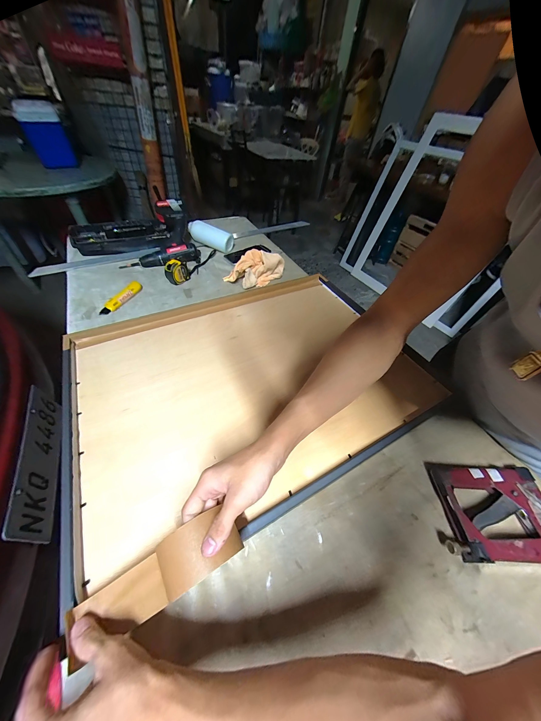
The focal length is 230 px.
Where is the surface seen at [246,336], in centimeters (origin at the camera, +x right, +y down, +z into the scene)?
(-5.9, -6.0, 57.1)

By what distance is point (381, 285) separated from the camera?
2317 millimetres

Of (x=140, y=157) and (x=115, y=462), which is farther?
(x=140, y=157)

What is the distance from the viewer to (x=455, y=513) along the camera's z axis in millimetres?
363

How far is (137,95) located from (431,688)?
2.387m

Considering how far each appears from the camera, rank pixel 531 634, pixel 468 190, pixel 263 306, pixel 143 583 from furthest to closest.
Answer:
pixel 263 306, pixel 531 634, pixel 143 583, pixel 468 190

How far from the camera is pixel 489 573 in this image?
325 millimetres

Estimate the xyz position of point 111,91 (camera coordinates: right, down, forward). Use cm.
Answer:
(-104.0, -176.1, 152.0)

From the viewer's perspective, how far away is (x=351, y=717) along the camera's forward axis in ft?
0.523

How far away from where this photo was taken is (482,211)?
0.195 meters

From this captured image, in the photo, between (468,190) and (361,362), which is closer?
(468,190)

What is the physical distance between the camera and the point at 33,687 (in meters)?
0.194

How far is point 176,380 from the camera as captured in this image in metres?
0.474

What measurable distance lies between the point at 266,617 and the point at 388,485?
25.0cm

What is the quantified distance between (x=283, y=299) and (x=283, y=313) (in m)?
0.071

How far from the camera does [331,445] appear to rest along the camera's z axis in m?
0.405

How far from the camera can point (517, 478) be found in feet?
1.259

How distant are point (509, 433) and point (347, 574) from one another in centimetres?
37.5

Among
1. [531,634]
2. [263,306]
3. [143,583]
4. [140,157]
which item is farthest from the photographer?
[140,157]

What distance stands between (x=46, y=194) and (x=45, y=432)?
4.723 feet

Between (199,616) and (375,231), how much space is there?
260.7cm

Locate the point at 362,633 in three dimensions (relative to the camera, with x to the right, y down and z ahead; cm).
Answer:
(11.0, 32.4, 27.6)

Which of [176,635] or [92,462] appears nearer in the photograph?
[176,635]
